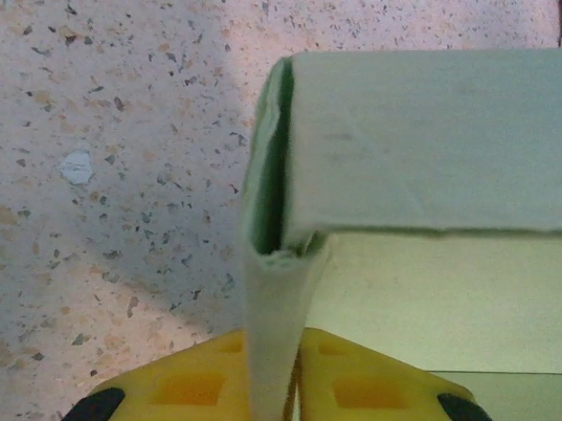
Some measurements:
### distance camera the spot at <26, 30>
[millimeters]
Roughly 93 mm from the viewpoint.

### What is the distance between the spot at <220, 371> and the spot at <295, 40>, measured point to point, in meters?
Close to 0.111 m.

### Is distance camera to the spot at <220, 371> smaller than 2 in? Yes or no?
No.

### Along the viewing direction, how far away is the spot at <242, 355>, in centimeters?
The depth is 7.6 cm.

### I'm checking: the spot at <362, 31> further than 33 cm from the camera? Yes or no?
No.

